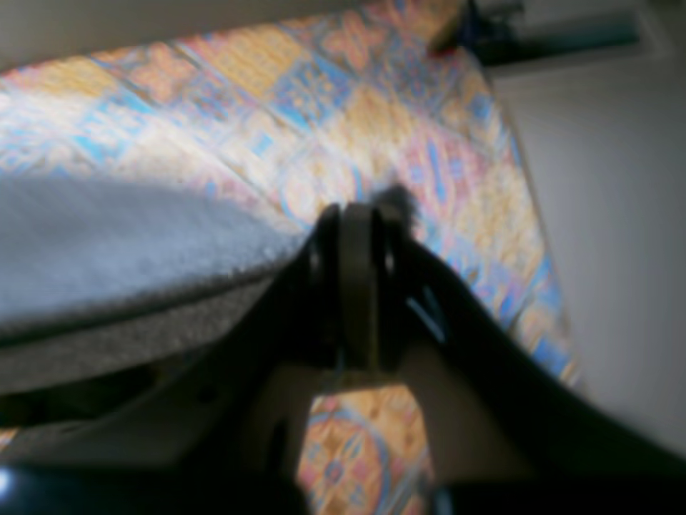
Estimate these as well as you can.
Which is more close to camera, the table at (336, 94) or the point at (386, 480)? the point at (386, 480)
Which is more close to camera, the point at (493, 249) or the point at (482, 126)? the point at (493, 249)
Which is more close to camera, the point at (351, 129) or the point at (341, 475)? the point at (341, 475)
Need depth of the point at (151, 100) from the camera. 0.478m
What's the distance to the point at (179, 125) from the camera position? 0.462m
